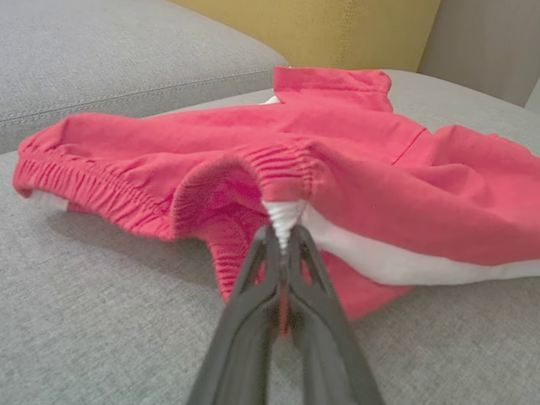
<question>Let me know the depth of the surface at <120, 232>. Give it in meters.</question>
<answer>0.185 m.</answer>
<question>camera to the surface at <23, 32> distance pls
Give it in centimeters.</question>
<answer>The camera is 49.0 cm from the surface at <23, 32>.</answer>
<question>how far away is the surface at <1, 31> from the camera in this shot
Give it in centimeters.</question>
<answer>Roughly 48.7 cm from the viewpoint.</answer>
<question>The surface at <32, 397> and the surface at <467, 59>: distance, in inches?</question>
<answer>That's roughly 34.6 in.</answer>
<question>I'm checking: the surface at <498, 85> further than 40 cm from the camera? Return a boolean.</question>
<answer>True</answer>
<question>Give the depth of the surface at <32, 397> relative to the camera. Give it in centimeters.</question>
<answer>11.9 cm or so.</answer>
